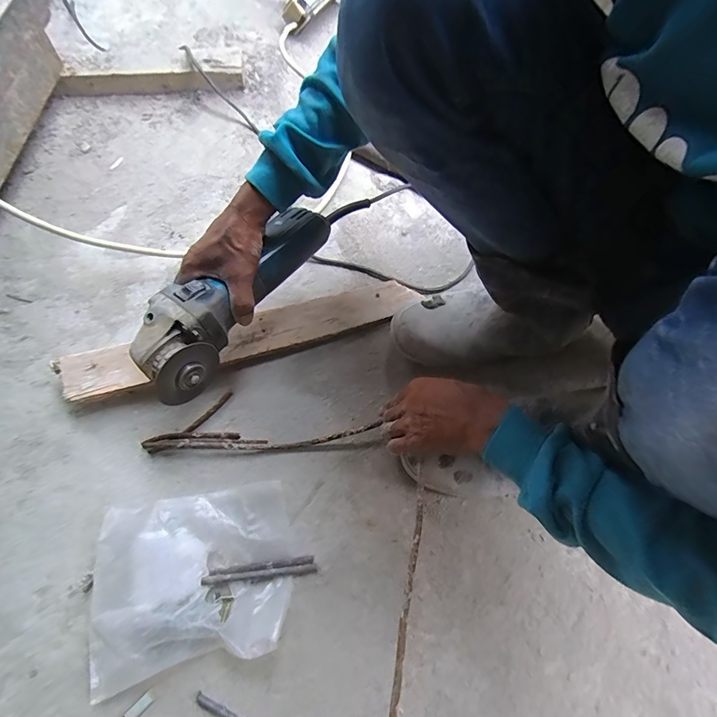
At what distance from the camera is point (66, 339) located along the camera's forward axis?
1.745ft

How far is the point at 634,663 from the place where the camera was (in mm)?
427

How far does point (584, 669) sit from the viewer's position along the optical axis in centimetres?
42.4

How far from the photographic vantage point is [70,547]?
1.447 ft

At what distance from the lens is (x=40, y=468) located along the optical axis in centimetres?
46.8

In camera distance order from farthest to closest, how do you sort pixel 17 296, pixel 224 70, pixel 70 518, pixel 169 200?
pixel 224 70, pixel 169 200, pixel 17 296, pixel 70 518

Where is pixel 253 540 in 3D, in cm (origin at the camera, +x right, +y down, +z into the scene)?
(-11.5, 20.0, 44.6)

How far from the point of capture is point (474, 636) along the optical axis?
431mm

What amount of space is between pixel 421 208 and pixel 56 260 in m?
0.55

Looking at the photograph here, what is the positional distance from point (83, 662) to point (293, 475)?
26.8 centimetres

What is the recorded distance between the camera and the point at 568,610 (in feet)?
1.46

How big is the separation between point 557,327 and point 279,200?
1.089 ft

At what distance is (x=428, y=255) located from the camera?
620 millimetres

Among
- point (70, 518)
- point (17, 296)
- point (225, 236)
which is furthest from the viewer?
point (17, 296)

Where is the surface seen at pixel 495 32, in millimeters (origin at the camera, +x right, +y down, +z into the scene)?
(68, -162, 202)

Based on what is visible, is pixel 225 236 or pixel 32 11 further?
pixel 32 11

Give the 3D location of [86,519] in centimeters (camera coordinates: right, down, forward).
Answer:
(-30.3, 18.0, 45.4)

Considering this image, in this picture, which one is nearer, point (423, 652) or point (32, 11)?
point (423, 652)

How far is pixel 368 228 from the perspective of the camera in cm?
62.8

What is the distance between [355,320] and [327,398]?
0.11 meters

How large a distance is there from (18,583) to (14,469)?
0.12m

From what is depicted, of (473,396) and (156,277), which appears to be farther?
(156,277)

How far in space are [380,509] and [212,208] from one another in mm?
508
